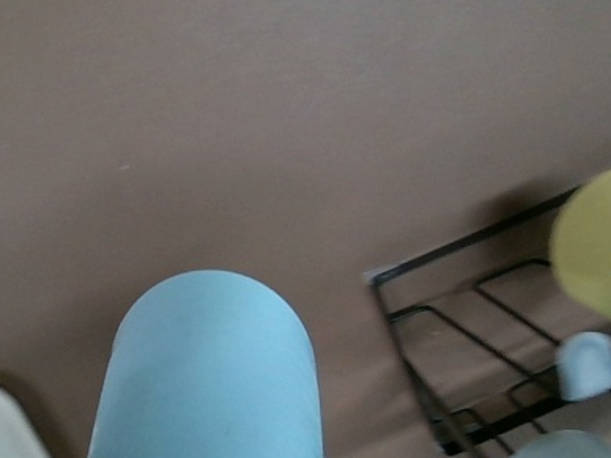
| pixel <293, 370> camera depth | 6.2 inches |
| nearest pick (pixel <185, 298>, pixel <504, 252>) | pixel <185, 298> |
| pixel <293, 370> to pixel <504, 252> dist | 10.4 inches |
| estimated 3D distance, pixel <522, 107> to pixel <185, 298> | 10.9 inches |
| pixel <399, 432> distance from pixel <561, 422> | 4.3 inches |
